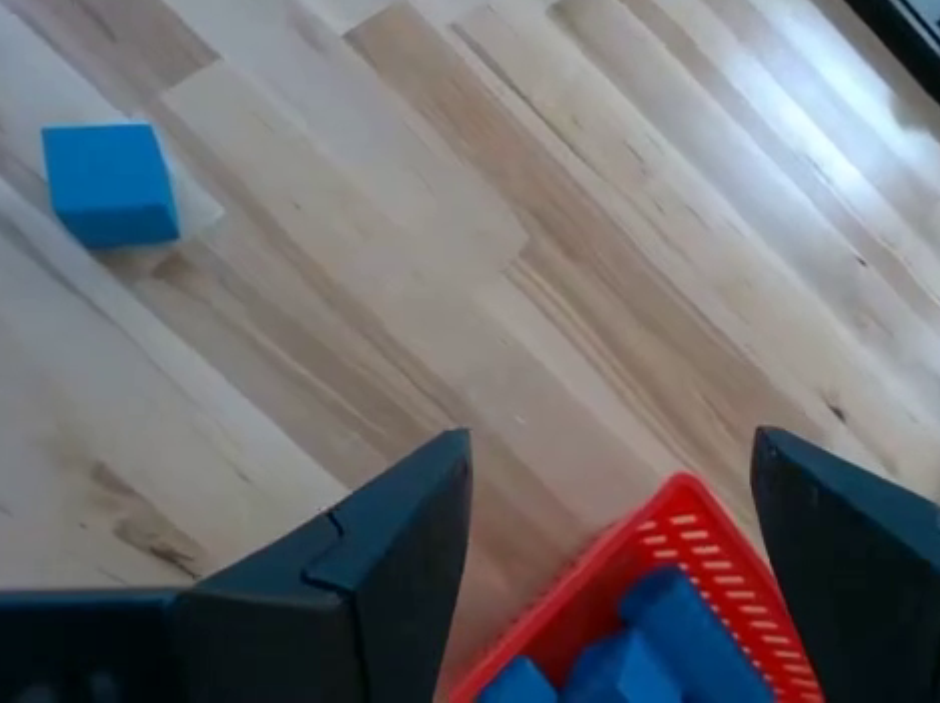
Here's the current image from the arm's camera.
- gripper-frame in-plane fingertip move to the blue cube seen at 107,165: Left: 6.0 inches, then up: 1.5 inches.
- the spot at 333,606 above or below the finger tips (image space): Below.
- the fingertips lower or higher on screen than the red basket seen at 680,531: Higher.
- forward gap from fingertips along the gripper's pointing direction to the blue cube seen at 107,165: 4.5 inches.
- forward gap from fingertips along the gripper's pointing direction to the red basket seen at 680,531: 4.1 inches.
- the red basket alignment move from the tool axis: Right: 1.3 inches, then down: 3.6 inches.
